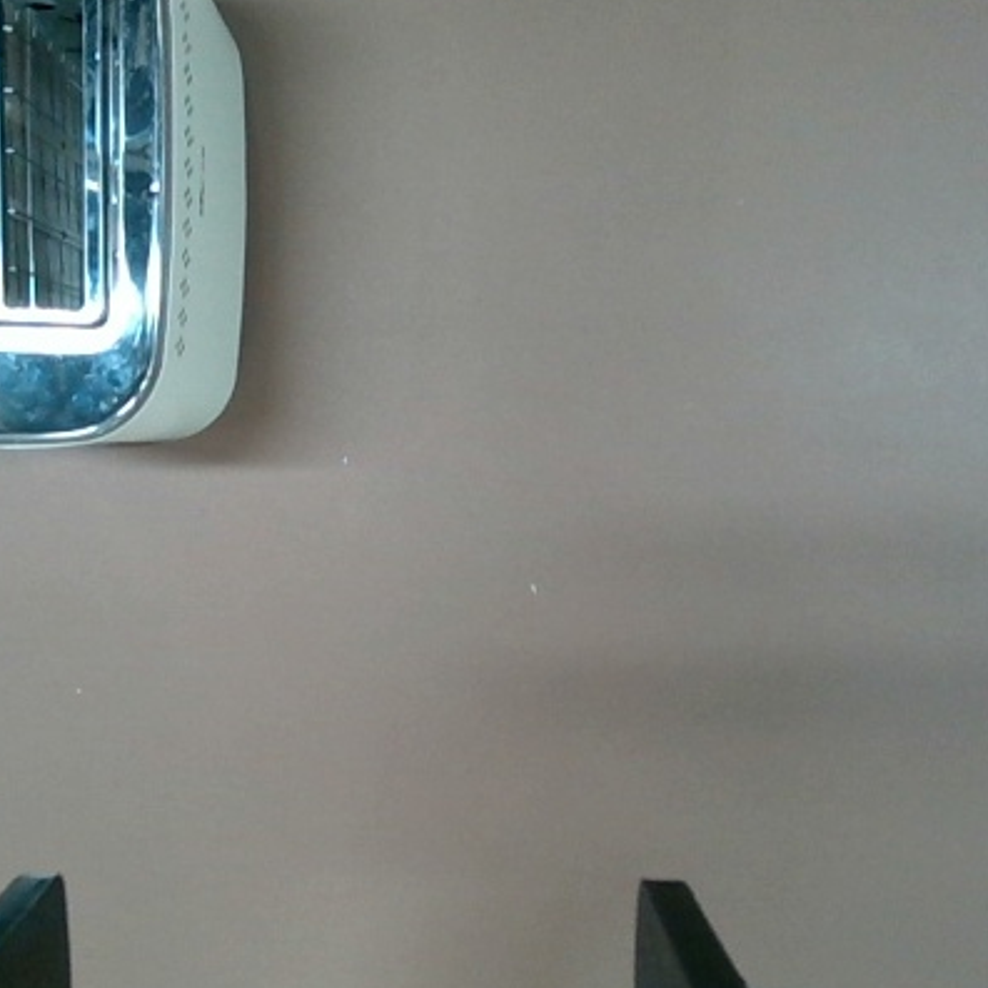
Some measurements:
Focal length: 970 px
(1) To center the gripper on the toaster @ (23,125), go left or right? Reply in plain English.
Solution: I'd say left.
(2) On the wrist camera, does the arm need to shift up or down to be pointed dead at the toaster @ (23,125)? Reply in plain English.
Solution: Camera frame says up.
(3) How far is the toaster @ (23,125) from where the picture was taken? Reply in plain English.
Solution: The toaster @ (23,125) sits about 42.7 centimeters away.
